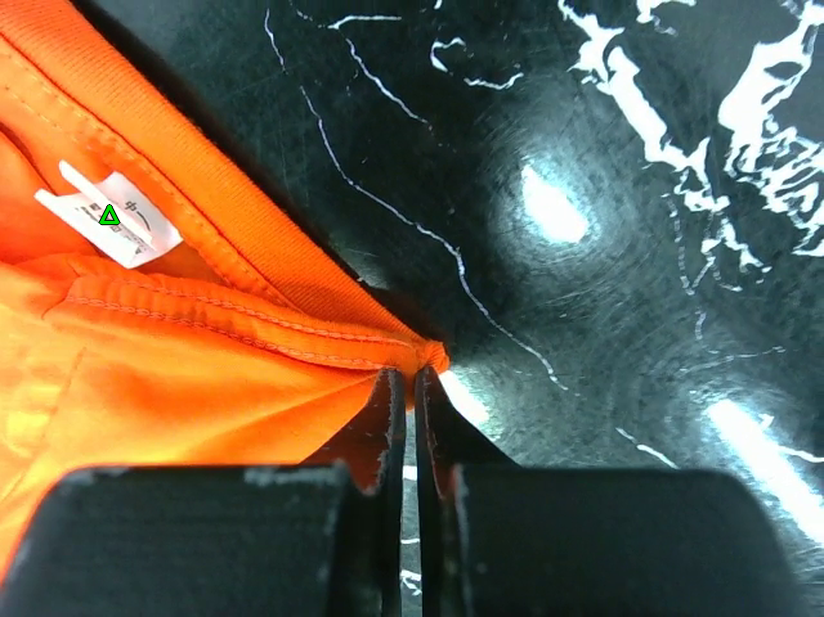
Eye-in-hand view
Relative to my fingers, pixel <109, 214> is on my left.
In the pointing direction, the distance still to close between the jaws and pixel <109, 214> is 0.028 meters.
